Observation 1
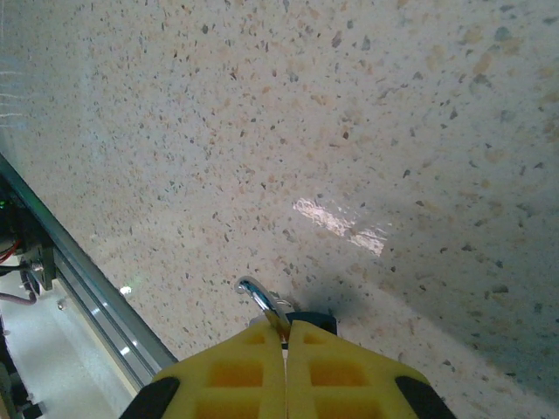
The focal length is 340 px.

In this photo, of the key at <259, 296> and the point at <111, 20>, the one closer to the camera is the key at <259, 296>.
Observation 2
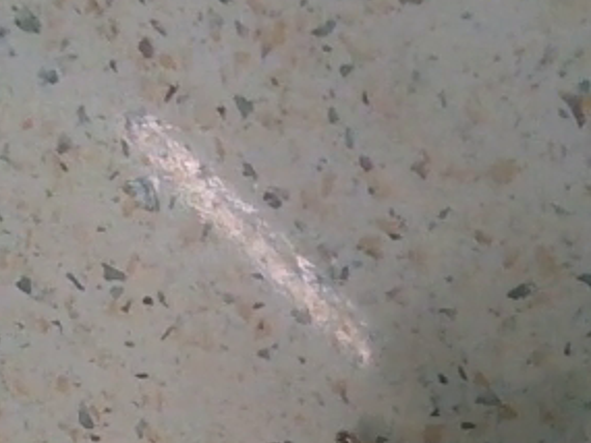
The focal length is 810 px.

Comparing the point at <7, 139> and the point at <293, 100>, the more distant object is the point at <7, 139>.
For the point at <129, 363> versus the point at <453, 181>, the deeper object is the point at <129, 363>.
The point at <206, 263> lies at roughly 115 mm from the camera.
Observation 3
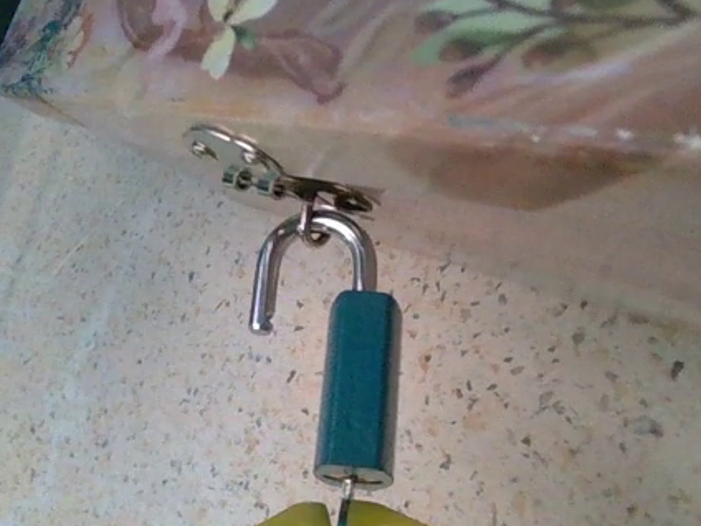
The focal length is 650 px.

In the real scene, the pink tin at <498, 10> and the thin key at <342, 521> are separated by 63 mm, point to point.
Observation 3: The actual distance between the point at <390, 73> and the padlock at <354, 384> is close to 41 mm.
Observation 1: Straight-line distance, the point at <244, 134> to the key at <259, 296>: 69 mm.
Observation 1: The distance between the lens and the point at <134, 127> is 190 mm.
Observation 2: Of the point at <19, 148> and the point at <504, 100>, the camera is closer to the point at <504, 100>.
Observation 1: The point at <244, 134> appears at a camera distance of 134 mm.
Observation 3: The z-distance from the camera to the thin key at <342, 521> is 83 mm.
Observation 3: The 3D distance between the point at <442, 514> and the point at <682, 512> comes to 50 mm.
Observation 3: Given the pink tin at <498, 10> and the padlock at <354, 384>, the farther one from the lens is the padlock.
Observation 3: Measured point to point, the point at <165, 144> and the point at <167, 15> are 25 mm apart.
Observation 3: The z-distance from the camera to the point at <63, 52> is 146 mm.
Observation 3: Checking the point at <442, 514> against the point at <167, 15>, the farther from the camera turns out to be the point at <442, 514>.
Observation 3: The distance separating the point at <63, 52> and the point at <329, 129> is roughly 98 mm.
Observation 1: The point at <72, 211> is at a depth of 289 mm.
